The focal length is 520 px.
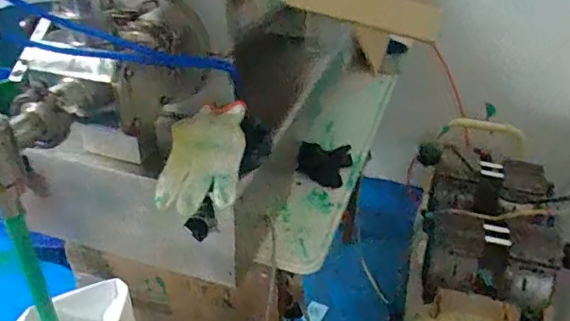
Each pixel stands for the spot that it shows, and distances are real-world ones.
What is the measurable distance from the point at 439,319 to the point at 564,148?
30.13 inches

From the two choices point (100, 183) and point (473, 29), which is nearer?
point (100, 183)

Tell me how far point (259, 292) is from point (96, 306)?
0.335 meters

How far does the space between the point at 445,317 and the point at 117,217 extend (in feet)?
2.646

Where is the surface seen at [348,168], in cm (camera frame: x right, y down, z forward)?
(10.9, 1.3, 87.9)

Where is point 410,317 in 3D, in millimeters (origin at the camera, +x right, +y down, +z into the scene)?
(312, 389, 1280)

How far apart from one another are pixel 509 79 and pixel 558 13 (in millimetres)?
229

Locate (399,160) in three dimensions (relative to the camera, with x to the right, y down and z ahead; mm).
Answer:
(356, 1, 1596)

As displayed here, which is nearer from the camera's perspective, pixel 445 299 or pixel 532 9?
pixel 445 299

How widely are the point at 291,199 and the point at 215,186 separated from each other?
9.60 inches

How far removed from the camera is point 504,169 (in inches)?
50.40

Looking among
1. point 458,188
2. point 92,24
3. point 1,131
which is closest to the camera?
point 1,131

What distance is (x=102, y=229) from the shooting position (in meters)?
0.686

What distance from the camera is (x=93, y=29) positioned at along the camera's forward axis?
0.503m

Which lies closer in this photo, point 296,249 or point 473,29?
point 296,249

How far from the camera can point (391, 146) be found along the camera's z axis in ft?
5.123

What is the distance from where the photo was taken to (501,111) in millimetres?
1652

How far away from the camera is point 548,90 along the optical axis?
158.5cm

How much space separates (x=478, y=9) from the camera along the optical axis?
5.134 ft

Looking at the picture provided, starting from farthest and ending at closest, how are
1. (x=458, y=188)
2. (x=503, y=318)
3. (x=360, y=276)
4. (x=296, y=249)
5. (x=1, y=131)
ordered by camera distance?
1. (x=360, y=276)
2. (x=458, y=188)
3. (x=503, y=318)
4. (x=296, y=249)
5. (x=1, y=131)

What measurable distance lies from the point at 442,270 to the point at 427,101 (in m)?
0.524

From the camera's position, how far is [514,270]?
1067 millimetres

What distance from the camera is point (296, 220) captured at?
76.6 centimetres
